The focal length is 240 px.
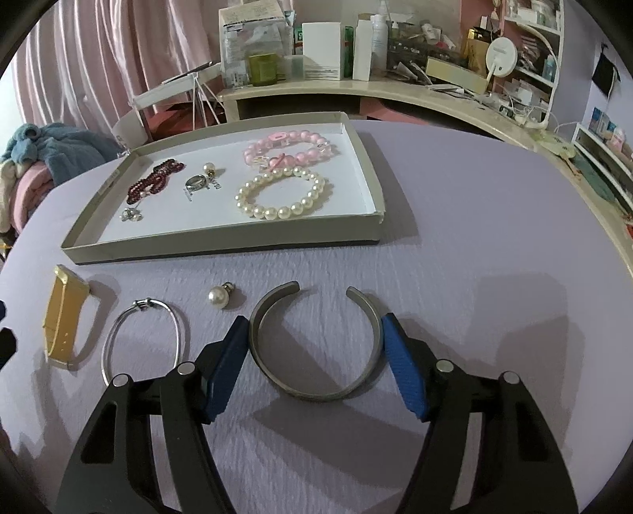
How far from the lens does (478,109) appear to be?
46.6cm

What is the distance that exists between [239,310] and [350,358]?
67 mm

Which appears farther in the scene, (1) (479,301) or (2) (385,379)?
(1) (479,301)

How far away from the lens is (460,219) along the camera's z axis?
174mm

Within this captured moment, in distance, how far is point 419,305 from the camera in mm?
131

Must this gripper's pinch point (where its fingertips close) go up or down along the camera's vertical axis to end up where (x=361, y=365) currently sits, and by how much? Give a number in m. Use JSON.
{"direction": "down", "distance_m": 0.018}

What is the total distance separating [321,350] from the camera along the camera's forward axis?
118mm

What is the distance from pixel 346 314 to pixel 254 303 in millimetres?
53

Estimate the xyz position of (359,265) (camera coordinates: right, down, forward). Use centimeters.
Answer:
(2.7, 0.5, 15.0)

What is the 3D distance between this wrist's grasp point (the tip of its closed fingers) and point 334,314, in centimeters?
1.1

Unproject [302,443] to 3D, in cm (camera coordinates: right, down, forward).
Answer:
(-0.6, 8.6, 8.9)

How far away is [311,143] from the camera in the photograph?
0.247 m

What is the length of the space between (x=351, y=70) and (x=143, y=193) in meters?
0.661

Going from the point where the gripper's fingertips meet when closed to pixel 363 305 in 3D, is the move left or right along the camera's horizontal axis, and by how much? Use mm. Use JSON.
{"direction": "right", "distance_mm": 25}

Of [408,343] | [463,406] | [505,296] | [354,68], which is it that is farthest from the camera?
[354,68]

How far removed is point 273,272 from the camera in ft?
0.489

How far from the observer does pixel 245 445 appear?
0.087 m

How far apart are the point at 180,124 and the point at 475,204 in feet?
2.444

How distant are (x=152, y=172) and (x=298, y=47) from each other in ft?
1.876

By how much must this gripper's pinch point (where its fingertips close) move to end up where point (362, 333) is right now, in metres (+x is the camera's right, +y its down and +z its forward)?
(0.024, 0.004, -0.007)

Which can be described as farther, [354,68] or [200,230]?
[354,68]

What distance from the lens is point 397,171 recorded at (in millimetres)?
216

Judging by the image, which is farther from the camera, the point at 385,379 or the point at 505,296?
the point at 505,296

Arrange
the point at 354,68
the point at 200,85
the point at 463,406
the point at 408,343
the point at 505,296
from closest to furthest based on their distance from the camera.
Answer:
1. the point at 463,406
2. the point at 408,343
3. the point at 505,296
4. the point at 200,85
5. the point at 354,68

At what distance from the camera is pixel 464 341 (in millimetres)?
114

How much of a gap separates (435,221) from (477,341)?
9.7 cm

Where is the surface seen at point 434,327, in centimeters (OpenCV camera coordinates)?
(6.7, 3.9, 12.2)
